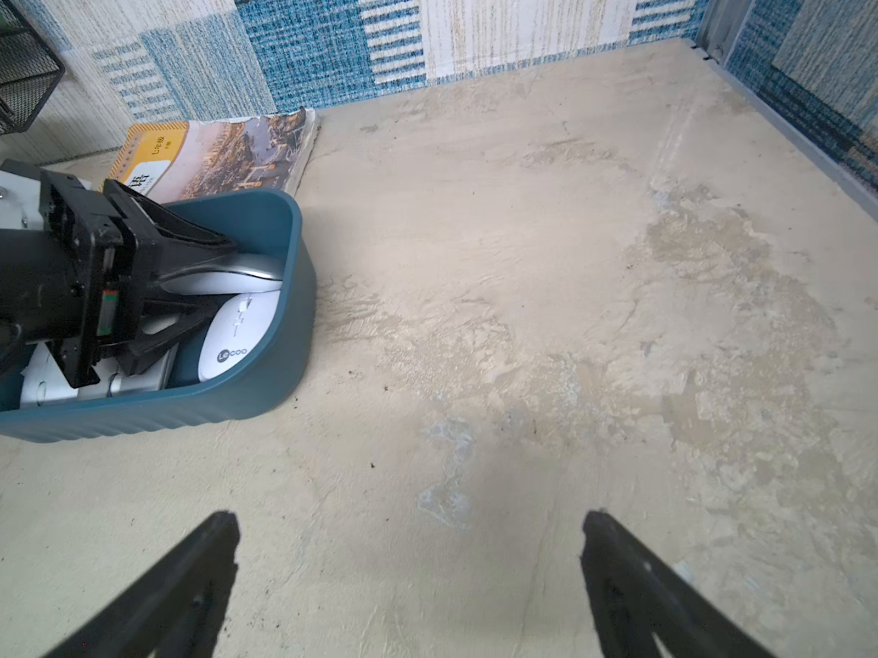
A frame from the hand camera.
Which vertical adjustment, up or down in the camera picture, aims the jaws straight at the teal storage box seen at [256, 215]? up
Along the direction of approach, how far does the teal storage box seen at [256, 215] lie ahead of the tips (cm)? 23.6
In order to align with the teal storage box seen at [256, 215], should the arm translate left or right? left
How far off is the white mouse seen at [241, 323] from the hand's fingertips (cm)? 20.4
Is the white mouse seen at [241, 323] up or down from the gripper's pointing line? down
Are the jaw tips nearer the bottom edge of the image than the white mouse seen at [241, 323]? yes
